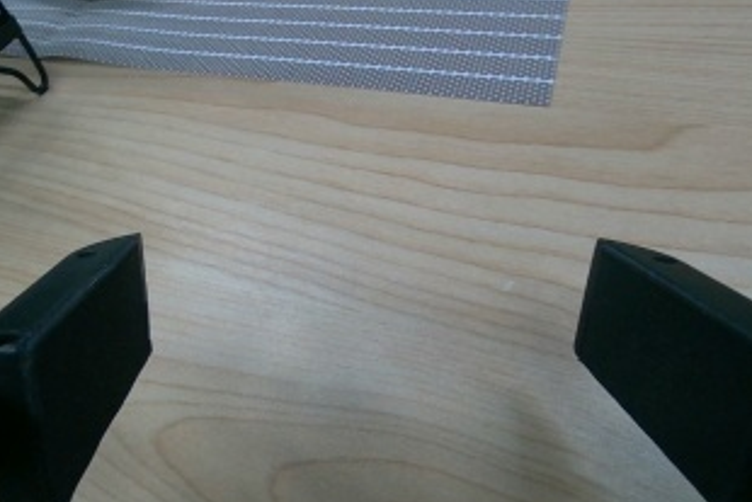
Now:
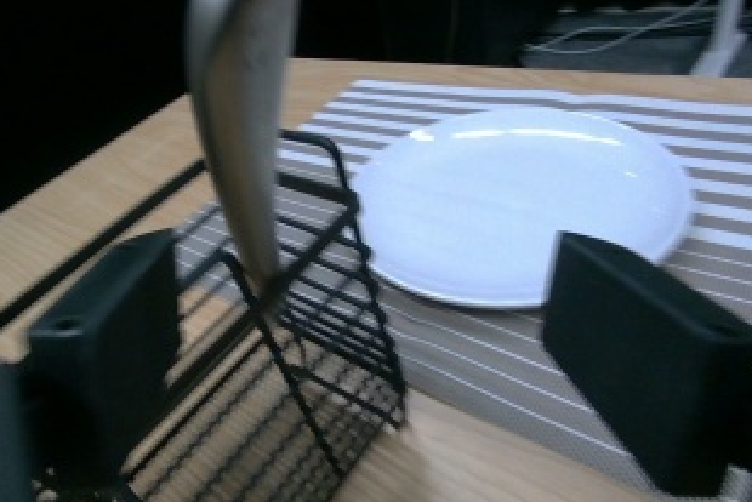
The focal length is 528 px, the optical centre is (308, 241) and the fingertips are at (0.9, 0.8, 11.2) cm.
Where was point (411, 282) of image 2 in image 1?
out of view
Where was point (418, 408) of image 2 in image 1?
[65, 75]
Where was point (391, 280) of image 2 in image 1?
out of view
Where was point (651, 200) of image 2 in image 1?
out of view
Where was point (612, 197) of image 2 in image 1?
out of view
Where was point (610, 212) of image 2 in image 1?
out of view
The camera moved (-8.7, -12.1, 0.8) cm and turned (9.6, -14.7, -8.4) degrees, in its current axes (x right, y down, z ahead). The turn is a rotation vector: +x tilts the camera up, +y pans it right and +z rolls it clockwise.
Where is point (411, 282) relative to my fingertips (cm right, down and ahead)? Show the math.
In image 1: out of view, so can't triangulate
Depth ≈ 28.8 cm
Right of the camera = (x − centre x) × depth / focal length = (411 − 308) × 28.8 / 528 = 5.6 cm
Down from the camera = (y − centre y) × depth / focal length = (282 − 241) × 28.8 / 528 = 2.2 cm
From the fingertips = (right, down, depth) − fingertips = (5.6, 2.2, 28.8) − (0.9, 0.8, 11.2) = (4.7, 1.4, 17.6) cm
Between the fingers? no
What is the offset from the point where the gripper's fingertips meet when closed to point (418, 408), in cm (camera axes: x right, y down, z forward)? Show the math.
In image 1: (65, 75)
Lens distortion: small
Corrected for the turn = (65, 75) rotated by (-9.6, 14.7, 8.4) degrees = (238, 156)
Shift in y = 156 − 408 = -252 px
Pixels from centre = 156 − 241 = -85 px
Depth = (focal length × move down − pixels from centre × move ahead) / shift = (528 × (-12.1) − (-85) × 0.8) / (-252) = (-6388.8 − (-68)) / (-252) = -6320.8 / (-252) = 25.1 cm
Right of the camera = (x − centre x) × depth / focal length = (418 − 308) × 25.1 / 528 = 5.2 cm
Down from the camera = (y − centre y) × depth / focal length = (408 − 241) × 25.1 / 528 = 7.9 cm
From the fingertips = (right, down, depth) − fingertips = (5.2, 7.9, 25.1) − (0.9, 0.8, 11.2) = (4.3, 7.1, 13.9) cm
Between the fingers? no
